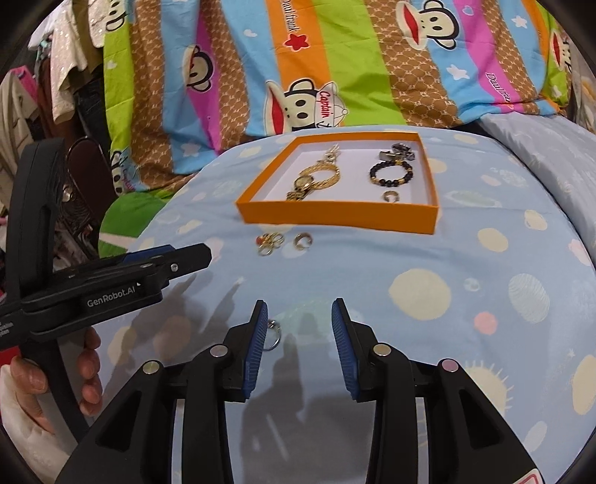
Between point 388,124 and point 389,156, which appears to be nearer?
point 389,156

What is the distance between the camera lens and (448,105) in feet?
1.16

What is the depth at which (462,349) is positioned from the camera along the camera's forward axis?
0.11 meters

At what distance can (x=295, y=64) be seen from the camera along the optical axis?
45.7cm

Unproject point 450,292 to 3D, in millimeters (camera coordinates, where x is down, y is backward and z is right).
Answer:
(31, -145, 114)

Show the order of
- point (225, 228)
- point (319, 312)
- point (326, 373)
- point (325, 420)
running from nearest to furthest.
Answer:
point (325, 420) < point (326, 373) < point (319, 312) < point (225, 228)

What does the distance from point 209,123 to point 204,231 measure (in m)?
0.52

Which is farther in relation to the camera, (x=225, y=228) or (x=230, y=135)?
(x=230, y=135)

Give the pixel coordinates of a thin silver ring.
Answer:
[271,337]

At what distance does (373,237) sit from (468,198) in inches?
5.34

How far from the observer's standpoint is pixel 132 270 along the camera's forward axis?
0.292 feet

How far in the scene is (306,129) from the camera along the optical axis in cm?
48.6

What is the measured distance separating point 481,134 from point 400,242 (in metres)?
0.44

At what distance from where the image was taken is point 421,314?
0.464 feet

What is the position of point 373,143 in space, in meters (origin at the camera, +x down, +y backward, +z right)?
(-0.172, -0.331, 0.120)

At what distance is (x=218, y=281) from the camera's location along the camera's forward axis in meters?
0.22

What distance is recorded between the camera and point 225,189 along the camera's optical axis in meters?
0.36

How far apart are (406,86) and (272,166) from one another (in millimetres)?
424
